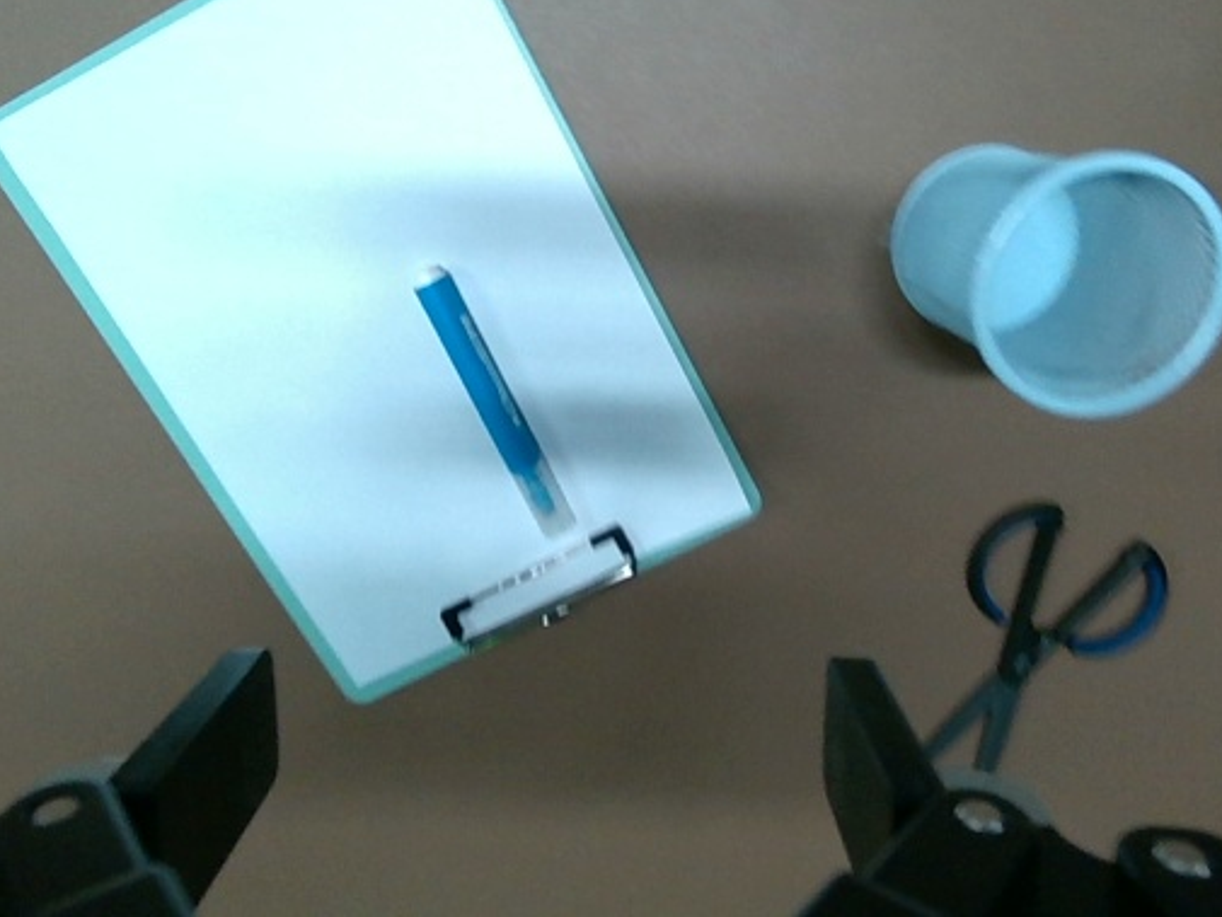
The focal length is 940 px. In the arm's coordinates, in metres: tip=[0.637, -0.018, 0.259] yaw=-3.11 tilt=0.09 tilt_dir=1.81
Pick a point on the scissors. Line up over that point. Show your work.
Scissors: at (1022, 644)
Spot straight below the gripper: (579, 356)
Error right in the picture: about 0.212 m
Error up in the picture: about -0.147 m
Picture right, in the arm's axes = (cos(yaw), sin(yaw)) = (cos(-3.11), sin(-3.11)) = (-1.000, -0.032)
Picture up, in the arm's axes = (-sin(yaw), cos(yaw)) = (0.032, -1.000)
Move = error right * picture right + error up * picture up = 0.212 * (-1.000, -0.032) + (-0.147) * (0.032, -1.000) = (-0.217, 0.140) m
New position = tip + move = (0.637, -0.018) + (-0.217, 0.140) = (0.420, 0.122) m
Length of the move = sqrt((-0.217)^2 + 0.140^2) = 0.258 m
Lined up before moving (within 0.02 m)? 0.258 >= 0.02, so no
